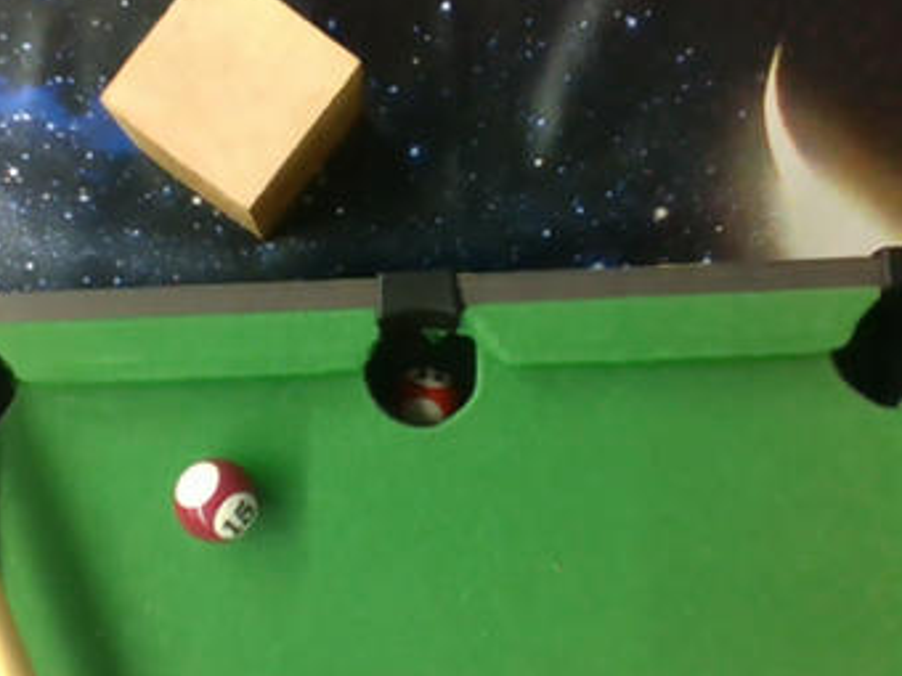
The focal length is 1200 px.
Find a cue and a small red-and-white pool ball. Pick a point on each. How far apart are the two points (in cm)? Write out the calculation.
Cue: pixel (6, 674), depth: about 32.9 cm
Small red-and-white pool ball: pixel (218, 489), depth: about 34.0 cm
Difference in the image plane: about 7.5 cm
Depth difference = 34.0 - 32.9 = 1.1 cm
Straight-line distance = sqrt(difference in the image plane^2 + depth difference^2) = sqrt(7.5^2 + 1.1^2) = 7.6 cm
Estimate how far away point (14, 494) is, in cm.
36.4
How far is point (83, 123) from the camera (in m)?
0.422
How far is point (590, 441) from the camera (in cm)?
36.4
